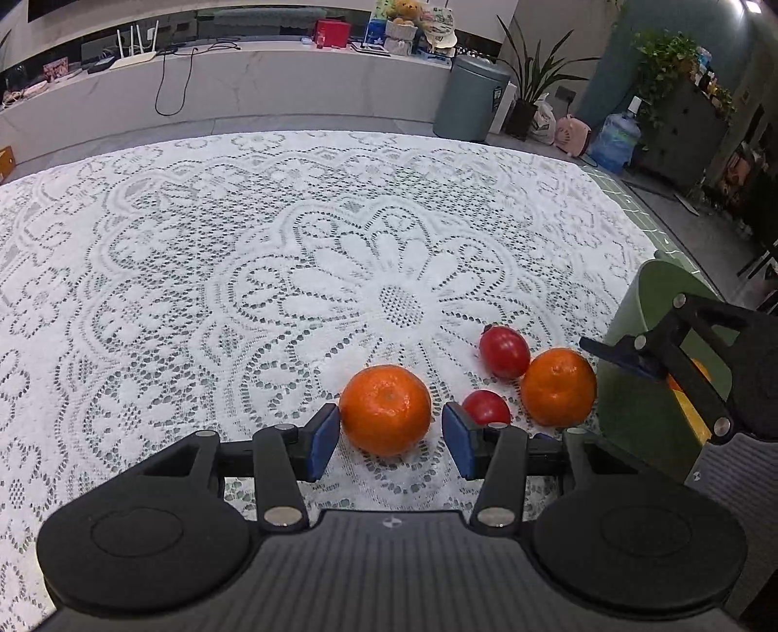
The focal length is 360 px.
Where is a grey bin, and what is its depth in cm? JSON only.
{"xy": [476, 84], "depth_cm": 124.0}
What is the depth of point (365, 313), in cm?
23.1
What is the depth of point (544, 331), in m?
0.260
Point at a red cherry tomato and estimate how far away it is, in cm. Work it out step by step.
Location: (503, 349)
Edge pixels: (504, 326), (504, 378)
Span in pixels = 378 - 326 = 52 px
Actual span ≈ 3.2 cm
Distance = focal length · actual span / span in pixels = 360 · 3.2 / 52 = 22.2 cm
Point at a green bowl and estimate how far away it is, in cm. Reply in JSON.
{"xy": [641, 415], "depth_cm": 15.9}
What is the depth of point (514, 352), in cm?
21.0
